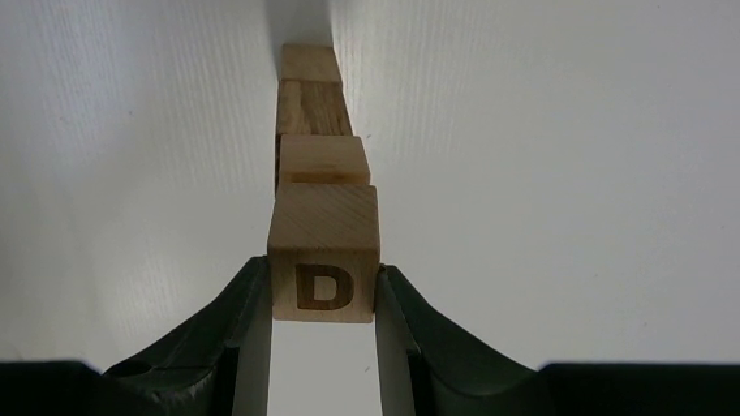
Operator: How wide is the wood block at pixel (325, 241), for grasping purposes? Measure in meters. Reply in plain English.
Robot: Roughly 0.029 m.
